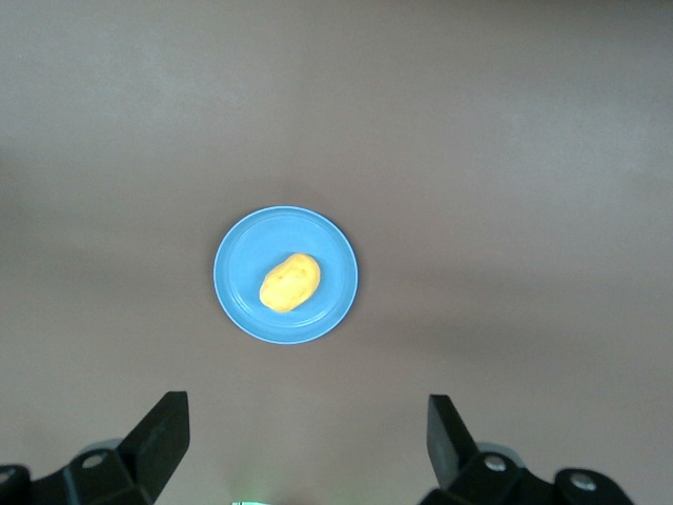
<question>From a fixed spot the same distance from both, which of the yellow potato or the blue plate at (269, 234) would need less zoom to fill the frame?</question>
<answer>the blue plate</answer>
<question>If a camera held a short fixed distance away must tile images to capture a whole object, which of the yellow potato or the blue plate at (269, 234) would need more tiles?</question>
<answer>the blue plate</answer>
